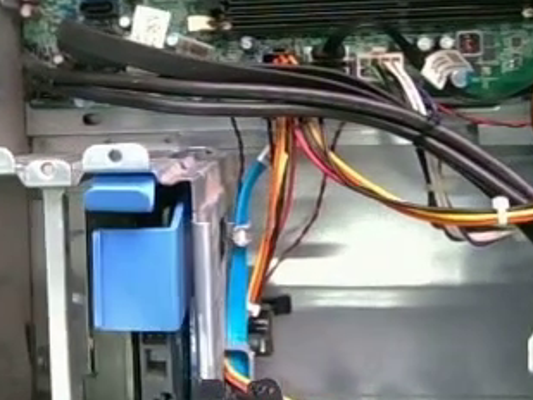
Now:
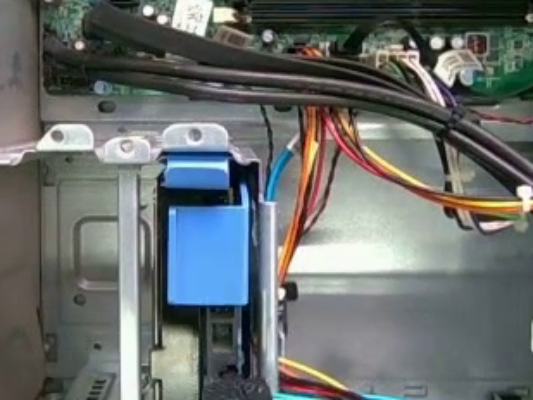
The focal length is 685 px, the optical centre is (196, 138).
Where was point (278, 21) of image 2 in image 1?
[259, 27]
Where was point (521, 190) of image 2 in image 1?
[497, 202]
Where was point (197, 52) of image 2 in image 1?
[155, 65]
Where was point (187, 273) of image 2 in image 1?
[112, 298]
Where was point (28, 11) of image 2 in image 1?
[8, 26]
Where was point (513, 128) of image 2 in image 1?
[505, 131]
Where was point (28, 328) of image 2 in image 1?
[12, 344]
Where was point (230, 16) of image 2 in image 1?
[205, 24]
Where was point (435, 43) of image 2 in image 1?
[423, 44]
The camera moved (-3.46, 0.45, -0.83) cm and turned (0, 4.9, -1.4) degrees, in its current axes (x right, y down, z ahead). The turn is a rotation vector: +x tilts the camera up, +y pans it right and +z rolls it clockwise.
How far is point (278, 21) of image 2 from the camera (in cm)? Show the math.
Match in image 1: (259, 27)
Lens distortion: small
Without the rotation = (259, 27) rotated by (0, -4.9, 1.4) degrees = (203, 28)
Shift in x = 203 − 278 = -75 px
Pixels from centre = 203 − 196 = 7 px
Depth = (focal length × move right − pixels from centre × move ahead) / shift = (685 × (-3.46) − 7 × (-0.83)) / (-75) = (-2370.1 − (-5.81)) / (-75) = -2364.29 / (-75) = 31.5 cm
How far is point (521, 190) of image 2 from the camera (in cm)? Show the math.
Match in image 1: (497, 202)
Lens distortion: small
Without the rotation = (497, 202) rotated by (0, -4.9, 1.4) degrees = (428, 206)
Shift in x = 428 − 521 = -93 px
Pixels from centre = 428 − 196 = 232 px
Depth = (focal length × move right − pixels from centre × move ahead) / shift = (685 × (-3.46) − 232 × (-0.83)) / (-93) = (-2370.1 − (-192.56)) / (-93) = -2177.54 / (-93) = 23.4 cm
